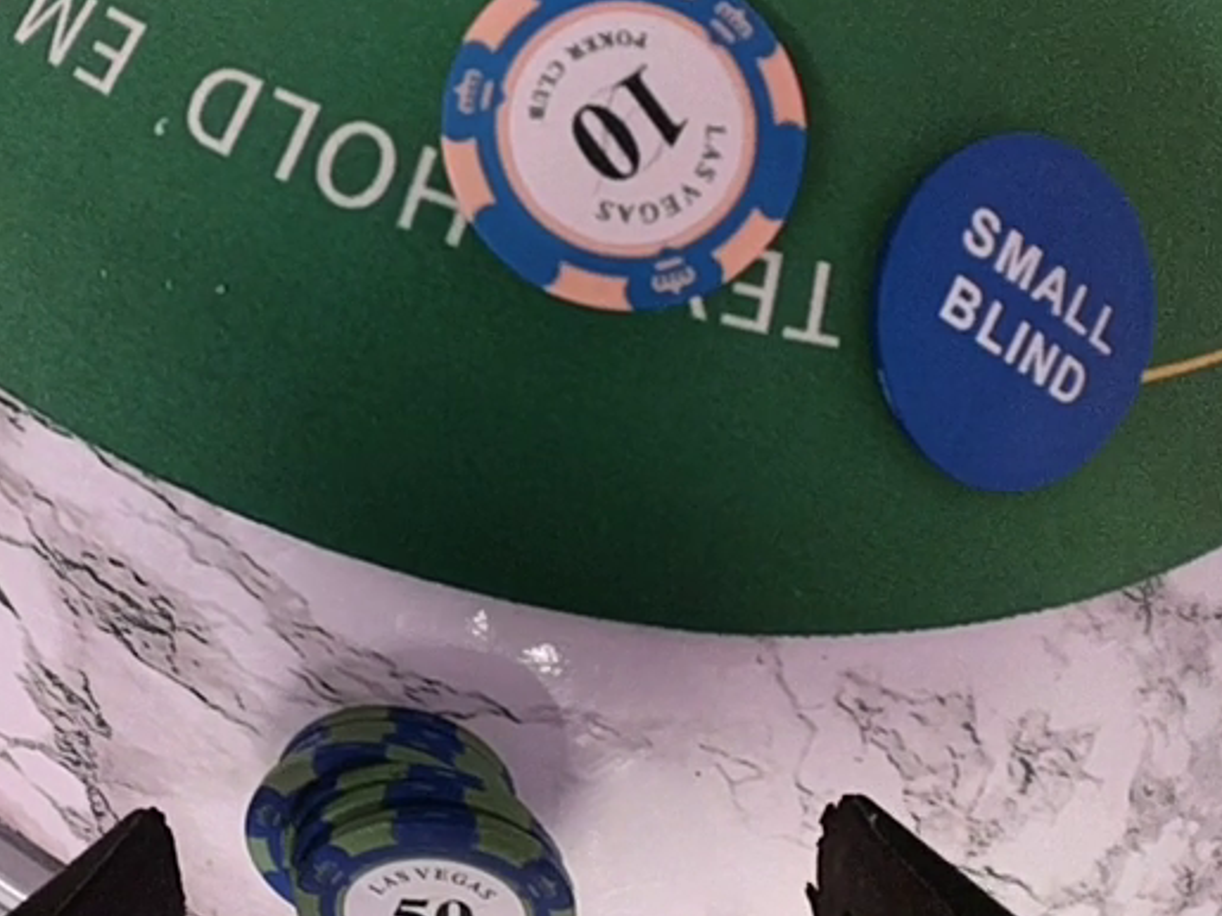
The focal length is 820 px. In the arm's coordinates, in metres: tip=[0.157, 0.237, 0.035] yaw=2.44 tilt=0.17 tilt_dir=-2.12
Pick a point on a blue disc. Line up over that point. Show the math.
Blue disc: at (1016, 293)
Going straight down, the gripper lands at: (503, 841)
Offset right in the image ≈ 0.068 m
Offset up in the image ≈ 0.069 m
Image right, in the arm's axes = (cos(yaw), sin(yaw)) = (cos(2.44), sin(2.44)) = (-0.764, 0.645)
Image up, in the arm's axes = (-sin(yaw), cos(yaw)) = (-0.645, -0.764)
Move = offset right · image right + offset up · image up = 0.068 · (-0.764, 0.645) + 0.069 · (-0.645, -0.764) = (-0.096, -0.009) m
Target = tip + move = (0.157, 0.237) + (-0.096, -0.009) = (0.061, 0.228) m
Length of the move = √((-0.096)² + (-0.009)²) = 0.096 m
Lined up to begin with (within 0.02 m)? 0.096 ≥ 0.02, so no
